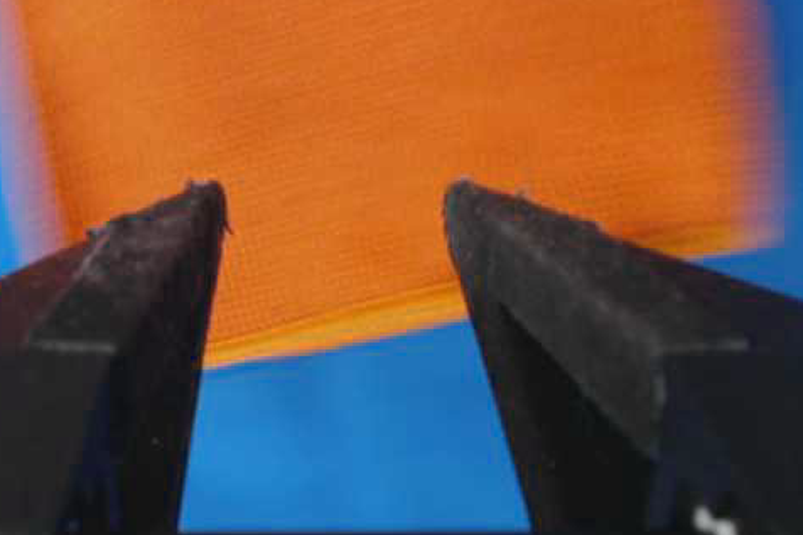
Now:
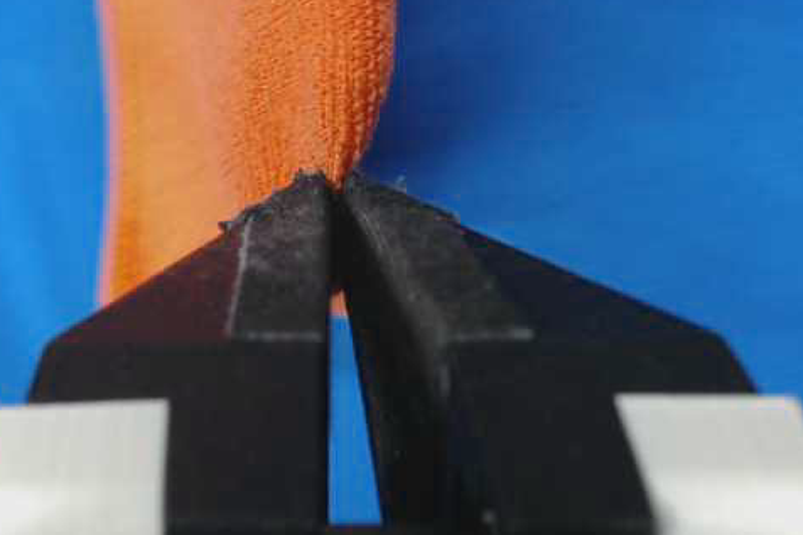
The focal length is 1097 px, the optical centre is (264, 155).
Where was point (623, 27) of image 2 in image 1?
out of view
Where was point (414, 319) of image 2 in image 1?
on the gripper
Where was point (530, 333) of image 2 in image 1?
on the gripper
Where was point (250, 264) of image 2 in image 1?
on the gripper
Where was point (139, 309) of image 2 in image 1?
on the gripper
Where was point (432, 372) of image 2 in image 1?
on the gripper
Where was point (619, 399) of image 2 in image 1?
on the gripper
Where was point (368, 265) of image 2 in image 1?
on the gripper
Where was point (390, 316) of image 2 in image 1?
on the gripper
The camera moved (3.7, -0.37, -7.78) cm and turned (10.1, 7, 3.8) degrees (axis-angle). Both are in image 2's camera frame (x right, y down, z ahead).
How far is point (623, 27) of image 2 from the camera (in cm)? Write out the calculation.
Same point in image 1: out of view, so can't triangulate
Depth by eye ≈ 29.1 cm
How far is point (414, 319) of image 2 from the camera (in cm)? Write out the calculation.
Same point in image 1: it moves with the camera, so can't triangulate
Depth by eye ≈ 10.3 cm
